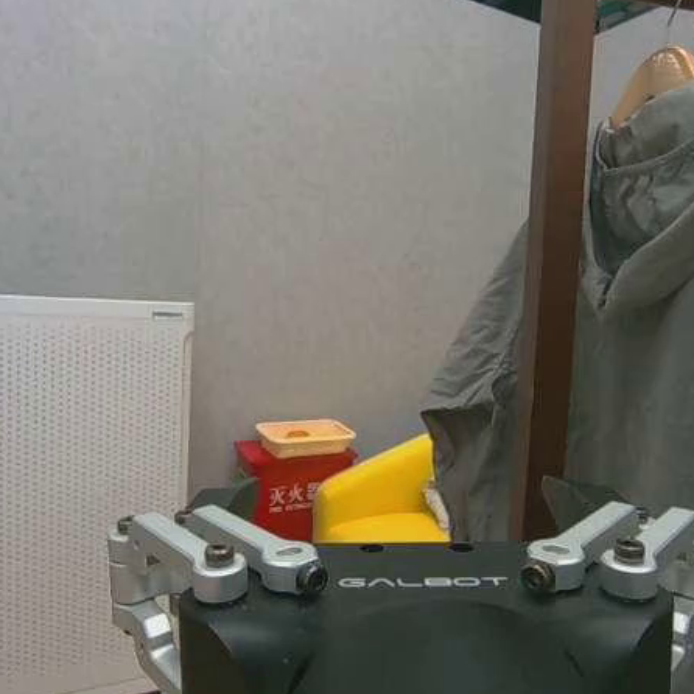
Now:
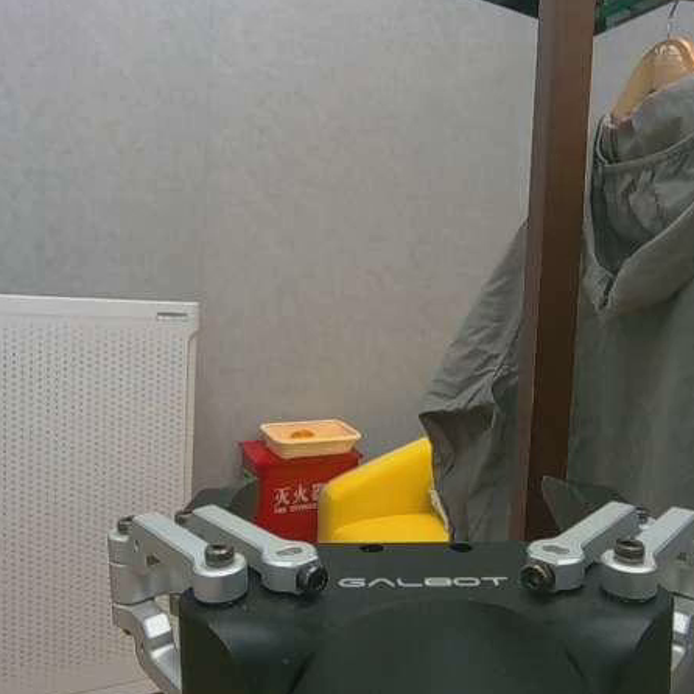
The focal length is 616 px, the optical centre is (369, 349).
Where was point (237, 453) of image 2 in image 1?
[232, 453]
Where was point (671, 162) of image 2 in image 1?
[668, 167]
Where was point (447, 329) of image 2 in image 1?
[441, 329]
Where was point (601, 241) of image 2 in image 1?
[600, 243]
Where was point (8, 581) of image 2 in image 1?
[4, 581]
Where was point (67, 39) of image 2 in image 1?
[63, 39]
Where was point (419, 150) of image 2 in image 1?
[413, 151]
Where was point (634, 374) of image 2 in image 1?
[631, 373]
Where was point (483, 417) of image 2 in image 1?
[482, 416]
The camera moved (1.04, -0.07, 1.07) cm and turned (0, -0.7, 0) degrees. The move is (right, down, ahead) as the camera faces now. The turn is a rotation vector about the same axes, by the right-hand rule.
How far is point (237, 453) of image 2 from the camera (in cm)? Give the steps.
Same point in image 1: (232, 453)
Lens distortion: small
Without the rotation = (232, 453) rotated by (0, 0.7, 0) degrees = (240, 453)
Shift in x = 240 - 237 = 3 px, too small to triangulate
Estimated depth ≈ 199.4 cm
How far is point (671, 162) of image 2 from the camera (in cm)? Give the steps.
Same point in image 1: (668, 167)
Lens distortion: small
Without the rotation = (668, 167) rotated by (0, 0.7, 0) degrees = (677, 166)
Shift in x = 677 - 671 = 6 px, too small to triangulate
Estimated depth ≈ 46.8 cm
